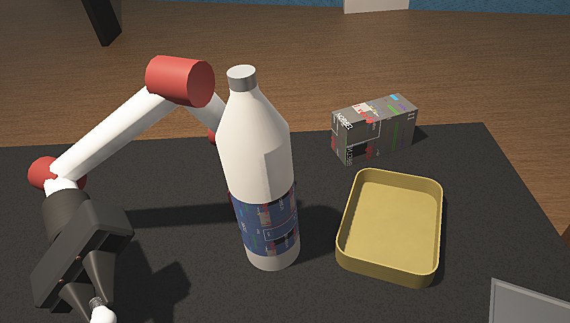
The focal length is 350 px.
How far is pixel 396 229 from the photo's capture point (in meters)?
0.566

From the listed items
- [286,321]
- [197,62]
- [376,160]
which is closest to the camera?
[197,62]

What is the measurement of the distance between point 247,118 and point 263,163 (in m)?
0.055

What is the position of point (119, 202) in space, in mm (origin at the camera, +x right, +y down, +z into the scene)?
(-319, 80, 668)

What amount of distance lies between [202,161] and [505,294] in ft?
1.879

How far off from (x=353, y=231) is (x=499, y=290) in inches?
8.39

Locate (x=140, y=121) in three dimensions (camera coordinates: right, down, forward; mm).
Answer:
(-175, -48, 419)

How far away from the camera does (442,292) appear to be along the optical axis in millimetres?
485

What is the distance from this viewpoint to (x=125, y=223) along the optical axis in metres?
0.421

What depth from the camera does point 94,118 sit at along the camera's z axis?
2071 millimetres

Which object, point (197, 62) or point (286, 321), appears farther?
point (286, 321)

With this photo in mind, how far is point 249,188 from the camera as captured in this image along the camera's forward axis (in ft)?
1.351

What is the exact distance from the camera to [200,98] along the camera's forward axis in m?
0.393

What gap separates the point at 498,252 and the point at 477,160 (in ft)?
0.690

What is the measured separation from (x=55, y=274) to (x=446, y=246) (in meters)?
0.528

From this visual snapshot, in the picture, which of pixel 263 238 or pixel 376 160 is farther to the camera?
pixel 376 160

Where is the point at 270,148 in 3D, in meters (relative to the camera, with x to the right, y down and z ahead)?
(-0.016, -0.014, 0.380)

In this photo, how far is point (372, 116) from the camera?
0.654 m

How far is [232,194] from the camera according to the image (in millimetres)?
443

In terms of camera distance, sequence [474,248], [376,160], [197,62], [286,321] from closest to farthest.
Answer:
[197,62], [286,321], [474,248], [376,160]

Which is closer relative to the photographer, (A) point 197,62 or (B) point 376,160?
(A) point 197,62

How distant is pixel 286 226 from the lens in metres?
0.475

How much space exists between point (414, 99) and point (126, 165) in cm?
162.4
